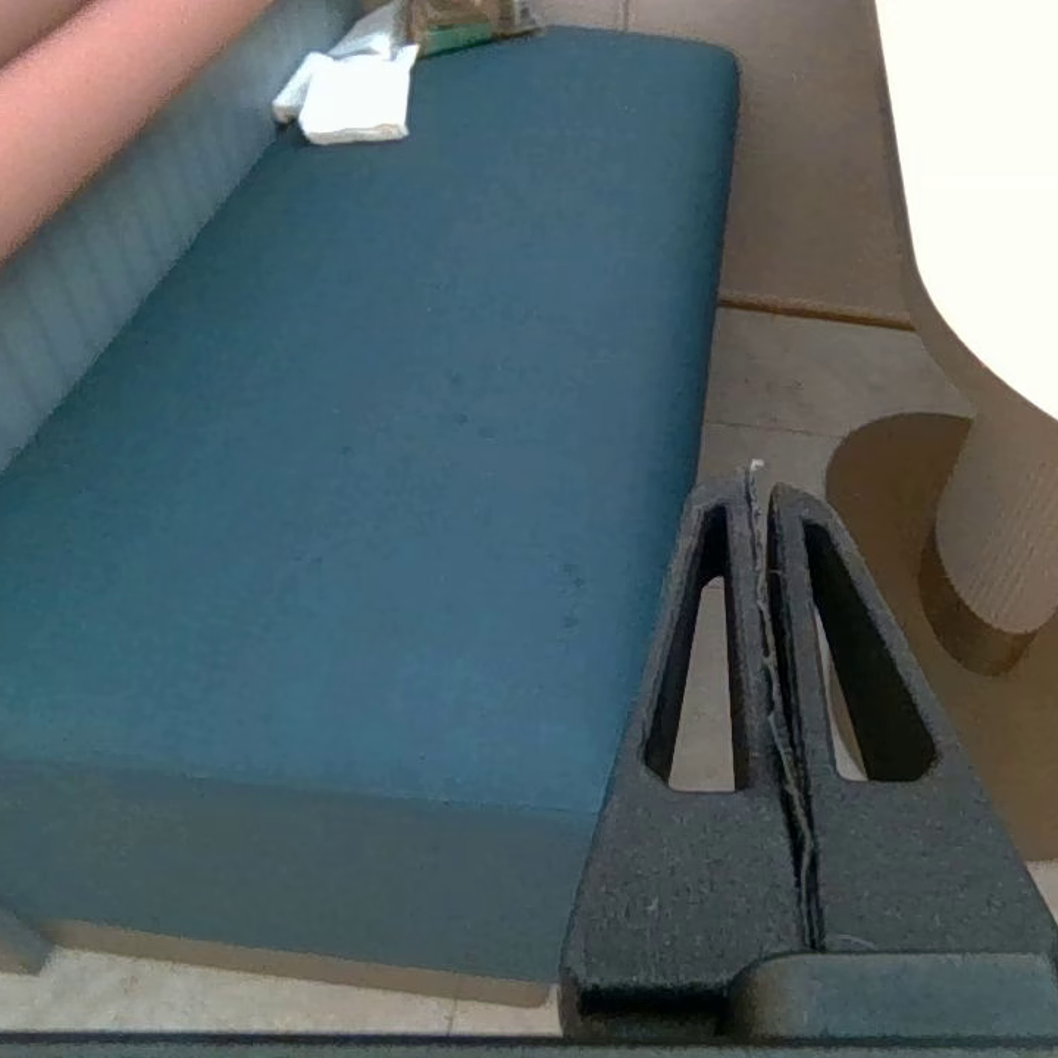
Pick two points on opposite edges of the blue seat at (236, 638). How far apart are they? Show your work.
Actual size ≈ 83.0 cm
Edges: (158, 932), (369, 146)
Apparent size = √((369 − 158)² + (932 − 146)²) = 814 px
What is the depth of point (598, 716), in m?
0.623
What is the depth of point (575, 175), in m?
1.075
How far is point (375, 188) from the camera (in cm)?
103.6
